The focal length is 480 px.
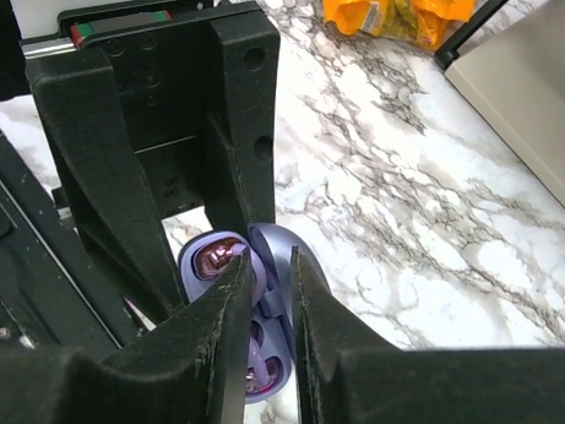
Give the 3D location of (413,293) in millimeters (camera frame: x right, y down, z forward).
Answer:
(139, 86, 510)

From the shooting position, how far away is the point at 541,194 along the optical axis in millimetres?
551

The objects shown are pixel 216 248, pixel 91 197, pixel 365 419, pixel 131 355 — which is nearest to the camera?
pixel 365 419

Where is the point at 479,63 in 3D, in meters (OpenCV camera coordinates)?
(0.238, -0.179, 0.569)

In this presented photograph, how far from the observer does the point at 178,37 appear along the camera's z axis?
148 mm

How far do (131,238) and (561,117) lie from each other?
0.561 m

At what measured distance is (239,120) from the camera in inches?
6.37

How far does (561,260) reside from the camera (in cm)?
52.9

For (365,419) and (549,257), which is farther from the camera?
(549,257)

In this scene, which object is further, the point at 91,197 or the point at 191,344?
the point at 91,197

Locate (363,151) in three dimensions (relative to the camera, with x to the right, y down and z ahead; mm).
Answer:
(94, -70, 556)

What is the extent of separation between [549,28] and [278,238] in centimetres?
60.0

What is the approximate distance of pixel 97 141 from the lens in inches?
5.50

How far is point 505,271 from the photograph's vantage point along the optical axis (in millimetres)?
522

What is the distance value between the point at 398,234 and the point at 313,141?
144 millimetres

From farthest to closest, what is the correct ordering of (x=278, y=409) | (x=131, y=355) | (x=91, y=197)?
(x=278, y=409), (x=91, y=197), (x=131, y=355)

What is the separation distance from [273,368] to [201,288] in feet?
0.120

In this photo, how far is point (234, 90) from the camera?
0.508 feet

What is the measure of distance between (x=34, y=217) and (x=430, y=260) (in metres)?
0.427

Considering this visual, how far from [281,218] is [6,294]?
28.9 cm

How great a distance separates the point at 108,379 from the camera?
0.137ft

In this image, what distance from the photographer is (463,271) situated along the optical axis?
0.519 m
